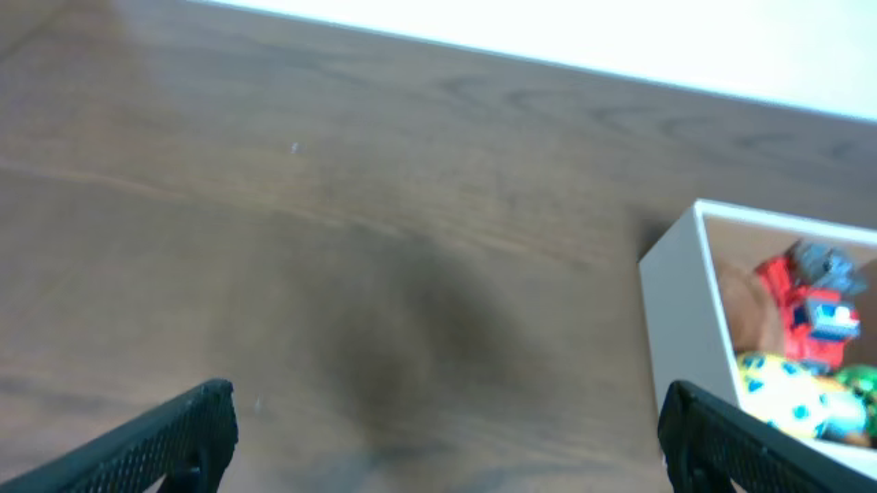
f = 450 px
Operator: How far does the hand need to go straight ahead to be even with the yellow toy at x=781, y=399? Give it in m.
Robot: 0.147 metres.
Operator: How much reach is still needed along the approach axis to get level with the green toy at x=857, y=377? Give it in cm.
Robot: 19.9 centimetres.
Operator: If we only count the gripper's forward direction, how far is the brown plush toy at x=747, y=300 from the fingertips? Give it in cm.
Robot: 21.4 centimetres.
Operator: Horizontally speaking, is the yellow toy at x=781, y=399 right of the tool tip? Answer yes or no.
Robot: Yes.
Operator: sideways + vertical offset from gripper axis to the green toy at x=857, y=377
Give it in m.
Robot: Right 0.330 metres, down 0.174 metres.
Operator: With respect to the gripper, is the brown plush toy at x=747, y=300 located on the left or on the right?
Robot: Right.
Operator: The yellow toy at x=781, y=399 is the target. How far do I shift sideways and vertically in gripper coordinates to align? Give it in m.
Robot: Right 0.224 metres, down 0.145 metres.
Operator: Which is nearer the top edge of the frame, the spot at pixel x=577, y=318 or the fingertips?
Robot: The spot at pixel x=577, y=318.
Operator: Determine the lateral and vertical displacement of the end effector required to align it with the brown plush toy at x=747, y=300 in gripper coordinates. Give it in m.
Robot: Right 0.233 metres, down 0.112 metres.
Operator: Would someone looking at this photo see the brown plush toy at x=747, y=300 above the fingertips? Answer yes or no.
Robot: Yes.
